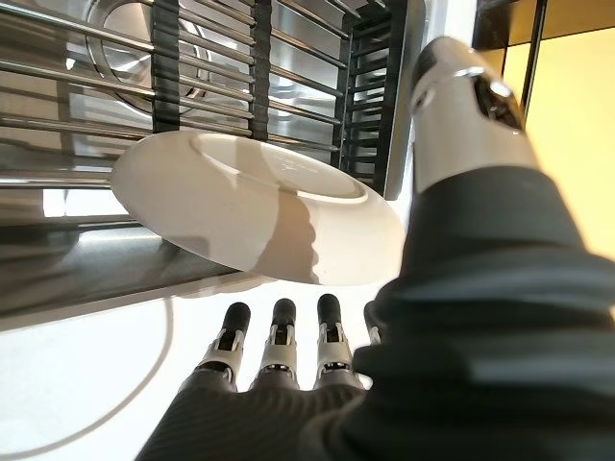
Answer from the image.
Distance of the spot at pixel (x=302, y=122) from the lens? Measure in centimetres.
31.9 centimetres, roughly.
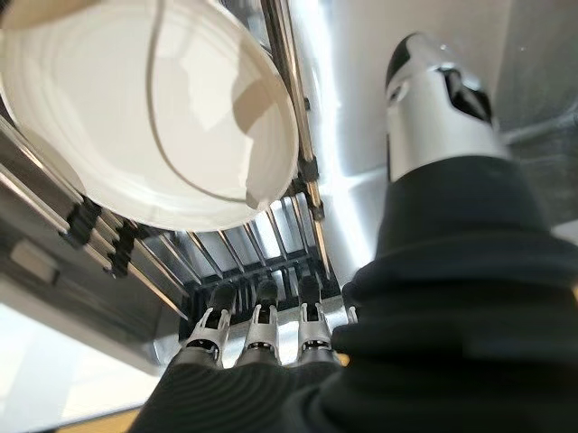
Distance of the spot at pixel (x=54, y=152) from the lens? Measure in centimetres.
19.5 centimetres, roughly.
